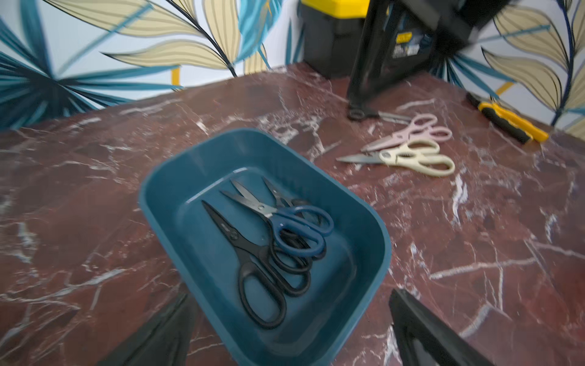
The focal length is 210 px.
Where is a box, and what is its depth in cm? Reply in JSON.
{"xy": [171, 202], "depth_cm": 25.6}
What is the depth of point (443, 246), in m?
0.258
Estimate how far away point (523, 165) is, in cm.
36.3
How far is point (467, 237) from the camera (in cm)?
26.7
